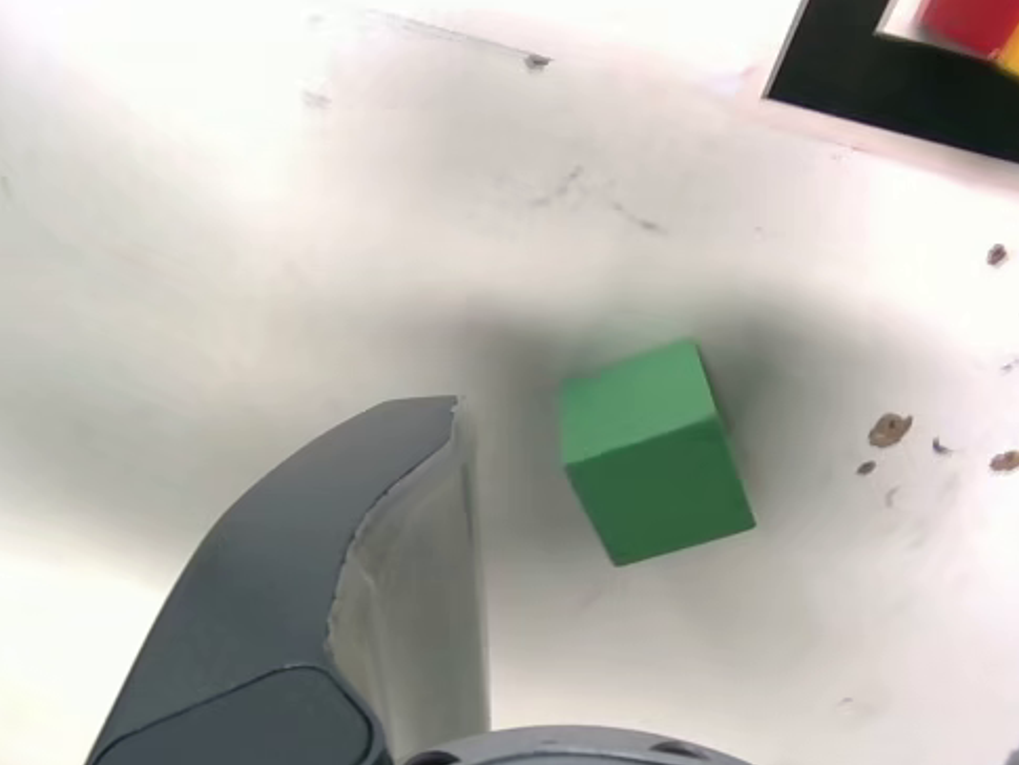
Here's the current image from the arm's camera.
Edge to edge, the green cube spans 3.9 cm.
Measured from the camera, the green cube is 20.5 cm away.
